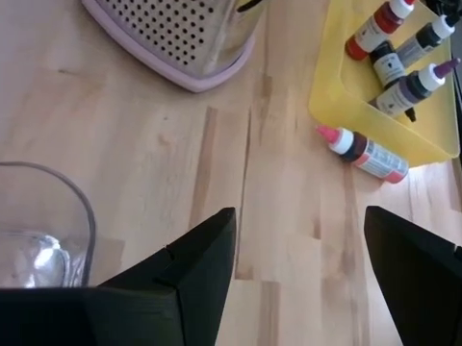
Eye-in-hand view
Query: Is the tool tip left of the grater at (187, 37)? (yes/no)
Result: No
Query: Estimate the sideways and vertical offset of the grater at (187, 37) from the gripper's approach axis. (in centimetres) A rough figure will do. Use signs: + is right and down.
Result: [-8, -7]
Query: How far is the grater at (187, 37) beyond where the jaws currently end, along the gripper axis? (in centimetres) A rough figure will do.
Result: 17
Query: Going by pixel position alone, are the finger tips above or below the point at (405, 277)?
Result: Above
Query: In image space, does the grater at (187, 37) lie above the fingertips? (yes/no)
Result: Yes
